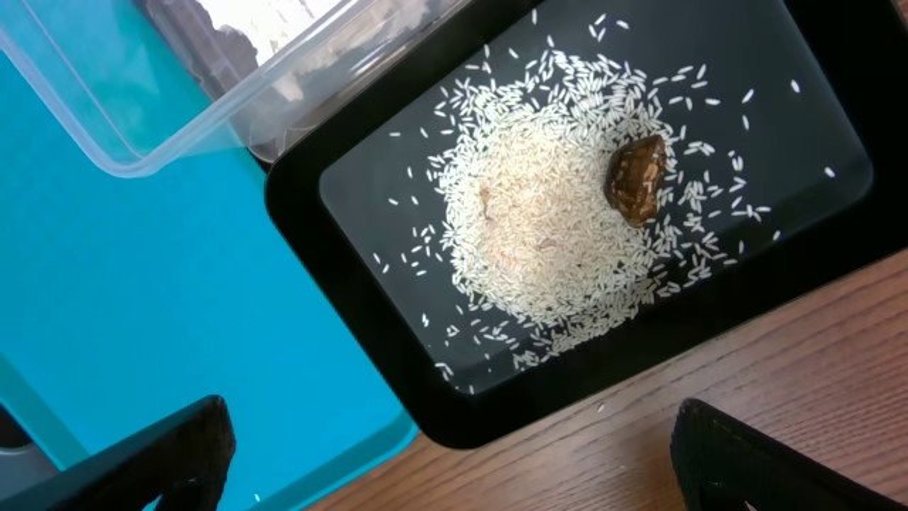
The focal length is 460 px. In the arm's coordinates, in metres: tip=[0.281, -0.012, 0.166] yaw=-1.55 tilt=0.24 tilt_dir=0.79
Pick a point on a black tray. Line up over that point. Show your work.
Black tray: pixel (464, 419)
Where the gripper would land: (504, 240)
Offset right in the picture ≈ -0.020 m
Offset up in the picture ≈ -0.108 m
Picture right, in the arm's axes = (cos(yaw), sin(yaw)) = (cos(-1.55), sin(-1.55)) = (0.021, -1.000)
Picture up, in the arm's axes = (-sin(yaw), cos(yaw)) = (1.000, 0.021)
Move = offset right * picture right + offset up * picture up = -0.020 * (0.021, -1.000) + (-0.108) * (1.000, 0.021) = (-0.108, 0.018) m
Target = tip + move = (0.281, -0.012) + (-0.108, 0.018) = (0.173, 0.006) m
Length of the move = sqrt((-0.108)^2 + 0.018^2) = 0.109 m
Lined up before the move (within 0.02 m)? 0.109 >= 0.02, so no
